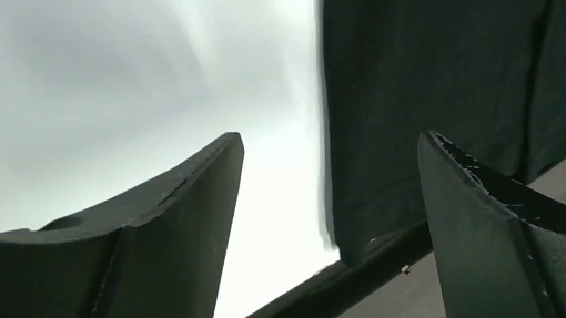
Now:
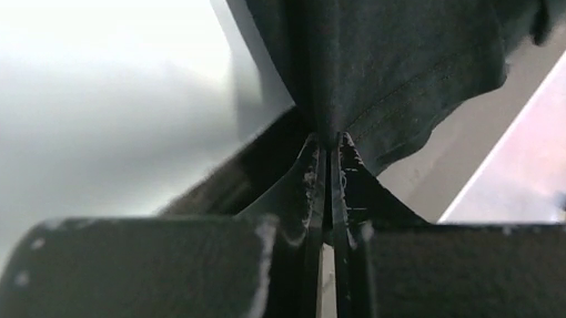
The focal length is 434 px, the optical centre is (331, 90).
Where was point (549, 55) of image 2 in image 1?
out of view
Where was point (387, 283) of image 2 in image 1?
on the gripper
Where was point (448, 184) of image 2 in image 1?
hidden
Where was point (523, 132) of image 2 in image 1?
out of view
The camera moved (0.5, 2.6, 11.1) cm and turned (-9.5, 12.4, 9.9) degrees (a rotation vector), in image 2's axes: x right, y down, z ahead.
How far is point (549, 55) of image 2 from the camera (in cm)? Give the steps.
In image 1: out of view, so can't triangulate
Depth ≈ 34.3 cm
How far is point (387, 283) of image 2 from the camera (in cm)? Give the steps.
In image 1: it moves with the camera, so can't triangulate
Depth ≈ 3.1 cm
